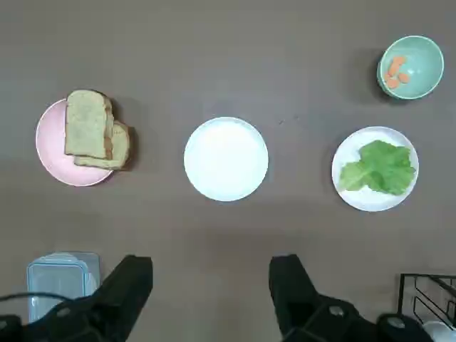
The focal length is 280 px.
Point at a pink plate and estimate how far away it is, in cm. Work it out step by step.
Pixel: (52, 145)
Endpoints: (42, 114), (89, 185)
Apparent size = sqrt((89 - 42)**2 + (185 - 114)**2) = 85 px
True size ~ 18.8 cm
Depth = focal length * true size / apparent size = 280 * 18.8 / 85 = 61.9 cm
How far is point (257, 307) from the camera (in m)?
0.655
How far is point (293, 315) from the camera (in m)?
0.097
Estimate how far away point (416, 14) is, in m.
0.570
